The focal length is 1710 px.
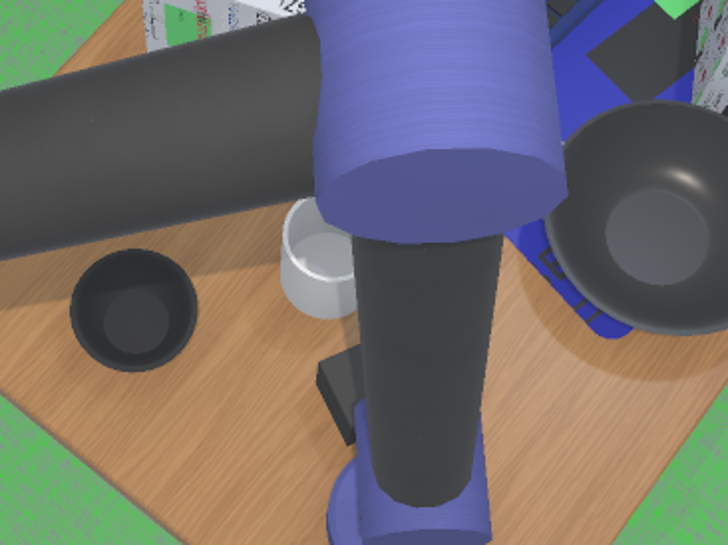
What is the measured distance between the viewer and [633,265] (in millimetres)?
1211

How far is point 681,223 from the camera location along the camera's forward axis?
122.5 cm

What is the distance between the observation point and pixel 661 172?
123.4cm

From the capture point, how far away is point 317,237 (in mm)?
1203

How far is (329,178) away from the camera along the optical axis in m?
0.487

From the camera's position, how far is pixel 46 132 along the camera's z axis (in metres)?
0.536

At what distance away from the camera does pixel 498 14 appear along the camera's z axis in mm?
489

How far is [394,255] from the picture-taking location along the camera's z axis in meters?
0.591

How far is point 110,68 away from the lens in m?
0.540
